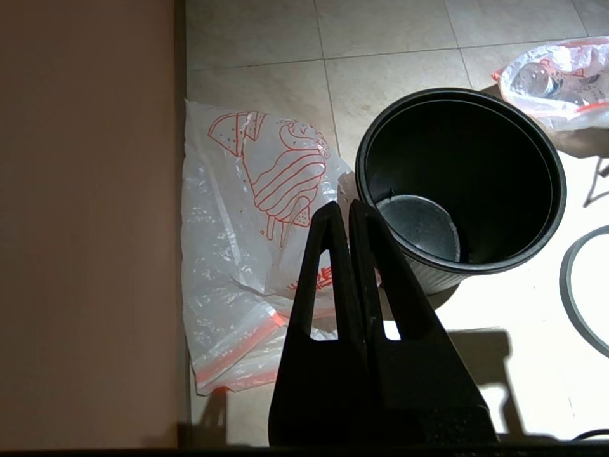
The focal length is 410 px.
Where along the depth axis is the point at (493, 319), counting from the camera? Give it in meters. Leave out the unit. 0.715
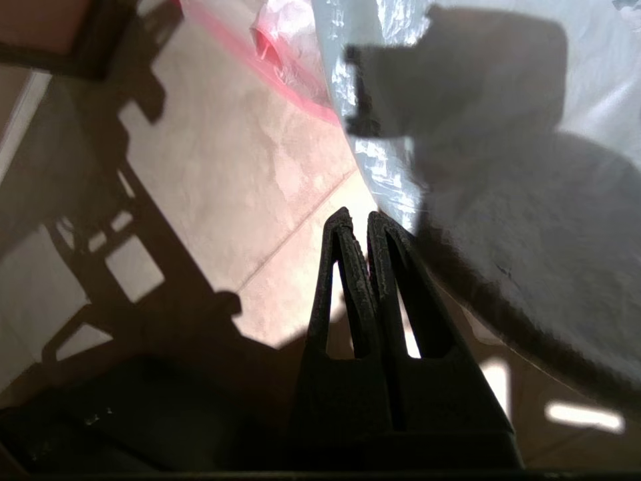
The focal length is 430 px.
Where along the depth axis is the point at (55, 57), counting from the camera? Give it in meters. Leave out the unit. 0.448
